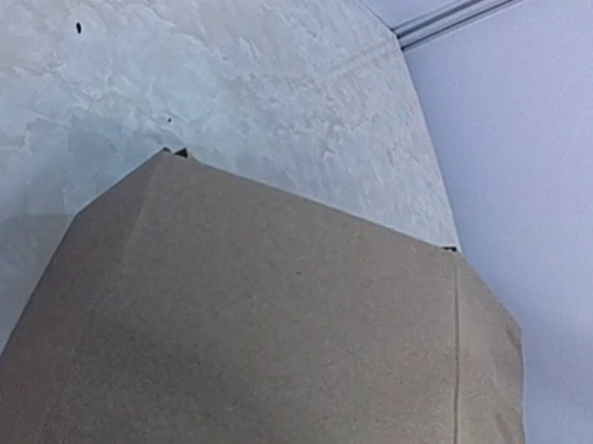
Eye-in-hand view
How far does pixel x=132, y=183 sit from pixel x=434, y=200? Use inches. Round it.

around 20 inches

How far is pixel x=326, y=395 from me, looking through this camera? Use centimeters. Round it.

around 13 centimeters

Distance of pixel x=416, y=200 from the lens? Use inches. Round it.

around 22 inches

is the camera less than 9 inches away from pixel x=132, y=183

yes

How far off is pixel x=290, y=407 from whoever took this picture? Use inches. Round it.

around 5 inches

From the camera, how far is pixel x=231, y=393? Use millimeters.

around 119 millimeters

